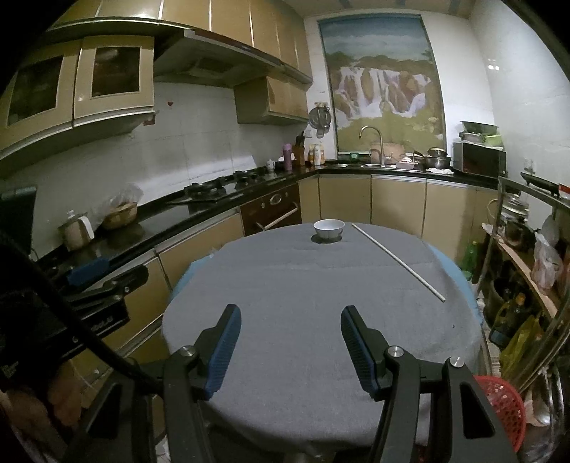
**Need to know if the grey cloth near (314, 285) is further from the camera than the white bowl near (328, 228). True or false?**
False

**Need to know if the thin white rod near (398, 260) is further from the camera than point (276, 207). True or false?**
False

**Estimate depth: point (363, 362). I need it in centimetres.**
Roughly 8.2 centimetres

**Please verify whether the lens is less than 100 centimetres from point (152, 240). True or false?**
True

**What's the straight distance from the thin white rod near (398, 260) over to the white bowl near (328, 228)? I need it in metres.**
Roughly 0.302 metres

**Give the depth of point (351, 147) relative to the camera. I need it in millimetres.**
Roughly 2003 millimetres

